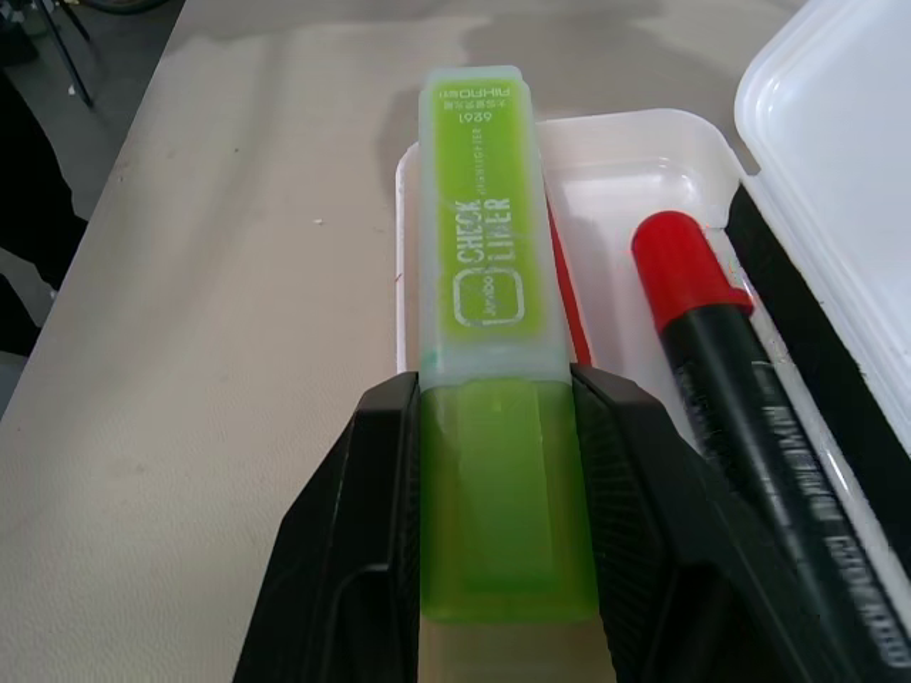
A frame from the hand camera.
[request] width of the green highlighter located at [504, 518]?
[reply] About 0.024 meters.
